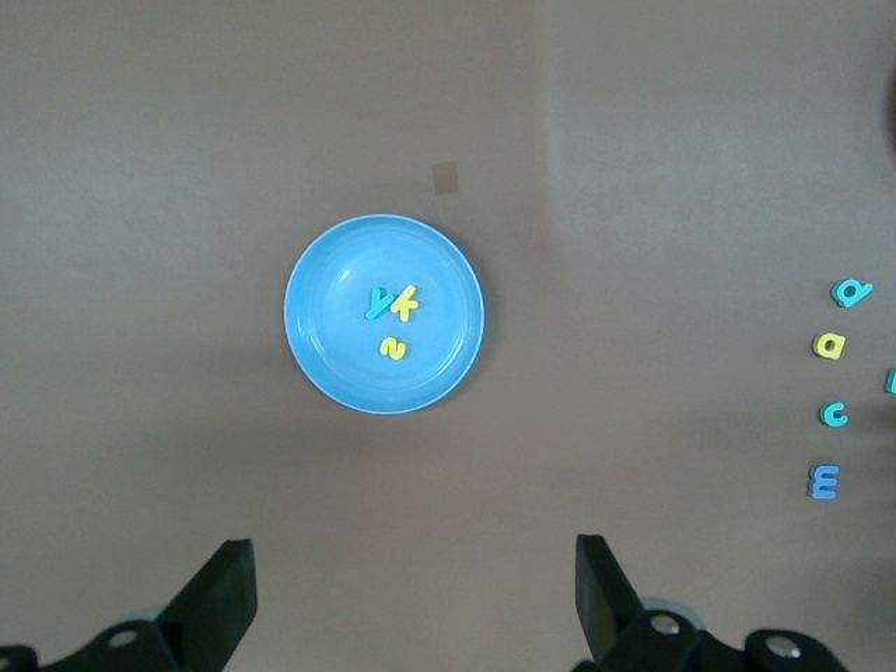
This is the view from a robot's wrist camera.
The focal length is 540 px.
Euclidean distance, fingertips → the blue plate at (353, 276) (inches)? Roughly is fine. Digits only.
16

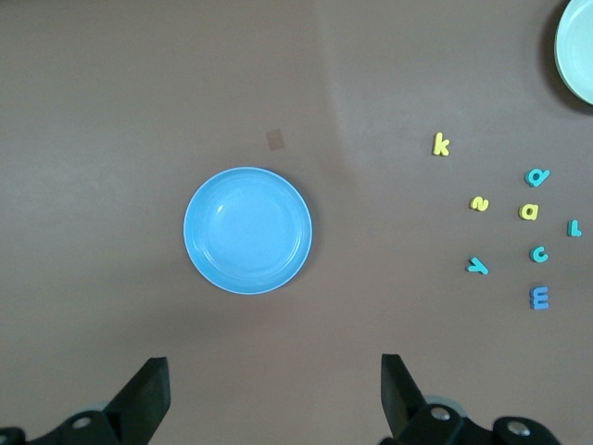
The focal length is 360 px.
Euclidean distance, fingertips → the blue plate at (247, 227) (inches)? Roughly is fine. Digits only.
16

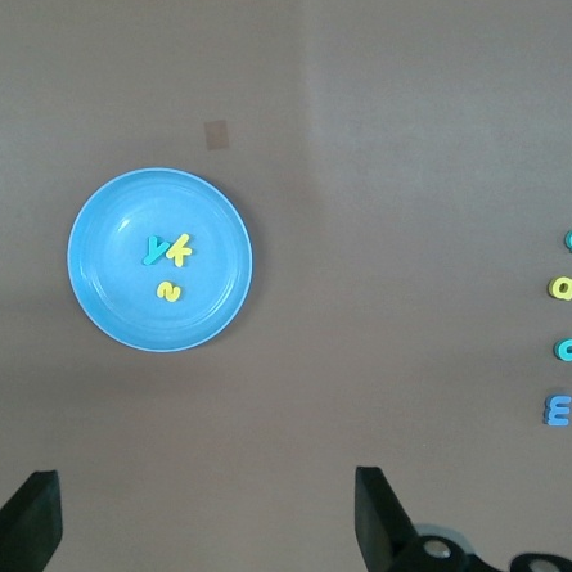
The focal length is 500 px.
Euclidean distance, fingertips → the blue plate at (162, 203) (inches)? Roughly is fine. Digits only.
16

